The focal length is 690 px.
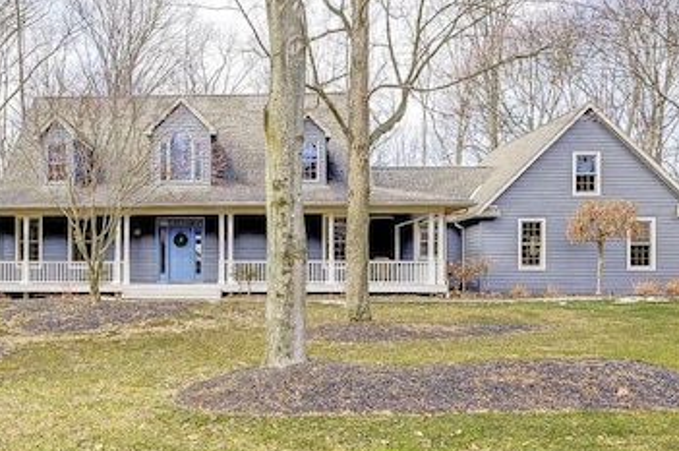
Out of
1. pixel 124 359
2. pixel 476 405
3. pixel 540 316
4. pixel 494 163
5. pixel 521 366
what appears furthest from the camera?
pixel 494 163

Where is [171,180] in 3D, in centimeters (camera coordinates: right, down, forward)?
(-480, -127, 1905)

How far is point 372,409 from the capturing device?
5449 mm

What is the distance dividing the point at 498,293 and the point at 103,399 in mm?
16262

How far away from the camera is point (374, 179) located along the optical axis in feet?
74.5

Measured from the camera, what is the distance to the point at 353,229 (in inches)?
457

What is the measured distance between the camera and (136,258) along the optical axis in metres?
19.5

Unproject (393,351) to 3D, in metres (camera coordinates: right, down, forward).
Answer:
(0.65, 1.57, 8.90)

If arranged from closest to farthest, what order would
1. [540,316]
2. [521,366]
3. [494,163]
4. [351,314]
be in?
[521,366] → [351,314] → [540,316] → [494,163]

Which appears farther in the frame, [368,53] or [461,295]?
[461,295]

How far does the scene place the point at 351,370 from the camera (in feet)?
20.4

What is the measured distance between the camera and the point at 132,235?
63.5 ft

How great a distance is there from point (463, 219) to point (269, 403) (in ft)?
55.3

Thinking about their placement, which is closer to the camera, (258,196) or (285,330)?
(285,330)

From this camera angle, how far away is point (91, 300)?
14068 mm

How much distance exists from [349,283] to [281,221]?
5.77 meters

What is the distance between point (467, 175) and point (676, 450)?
19.8m

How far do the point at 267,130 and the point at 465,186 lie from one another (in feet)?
57.6

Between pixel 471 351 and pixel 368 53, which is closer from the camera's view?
pixel 471 351

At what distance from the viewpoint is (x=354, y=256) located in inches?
462

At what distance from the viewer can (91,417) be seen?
17.5ft

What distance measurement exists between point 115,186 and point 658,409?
12.3 metres

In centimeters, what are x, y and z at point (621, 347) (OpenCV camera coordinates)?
(359, 154, 942)
